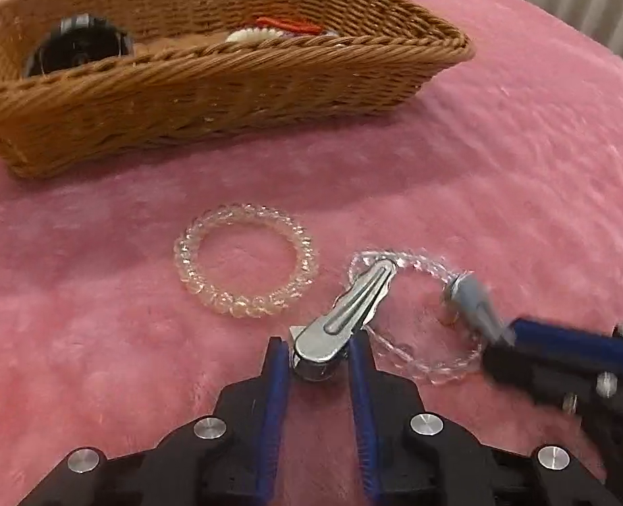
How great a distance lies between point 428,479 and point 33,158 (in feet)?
0.617

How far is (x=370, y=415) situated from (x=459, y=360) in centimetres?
6.9

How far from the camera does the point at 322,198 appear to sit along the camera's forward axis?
18.6cm

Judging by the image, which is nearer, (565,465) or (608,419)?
(565,465)

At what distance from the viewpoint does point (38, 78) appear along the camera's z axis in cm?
11.8

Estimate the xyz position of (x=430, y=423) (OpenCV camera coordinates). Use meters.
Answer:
(0.025, 0.035, 0.078)

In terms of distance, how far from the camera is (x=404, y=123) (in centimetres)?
24.7

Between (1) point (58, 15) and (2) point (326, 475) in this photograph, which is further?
(1) point (58, 15)

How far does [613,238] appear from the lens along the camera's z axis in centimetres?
21.1

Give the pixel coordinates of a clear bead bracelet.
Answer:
(416, 319)

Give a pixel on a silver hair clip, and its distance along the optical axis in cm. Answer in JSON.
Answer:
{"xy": [345, 322], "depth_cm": 12.8}

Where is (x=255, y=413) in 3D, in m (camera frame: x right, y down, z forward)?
(-0.013, 0.036, 0.088)

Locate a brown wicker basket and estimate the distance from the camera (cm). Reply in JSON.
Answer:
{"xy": [200, 103], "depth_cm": 17.3}

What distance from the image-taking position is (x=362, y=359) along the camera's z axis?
0.107 metres

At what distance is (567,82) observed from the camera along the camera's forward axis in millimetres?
429

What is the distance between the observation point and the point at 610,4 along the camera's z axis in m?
1.210

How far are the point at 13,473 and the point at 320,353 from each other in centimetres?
10.3

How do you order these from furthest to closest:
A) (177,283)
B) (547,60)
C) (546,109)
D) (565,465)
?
(547,60), (546,109), (177,283), (565,465)

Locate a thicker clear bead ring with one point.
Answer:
(247, 268)

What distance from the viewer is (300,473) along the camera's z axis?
0.350 ft

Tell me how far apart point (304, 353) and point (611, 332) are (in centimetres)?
15.1
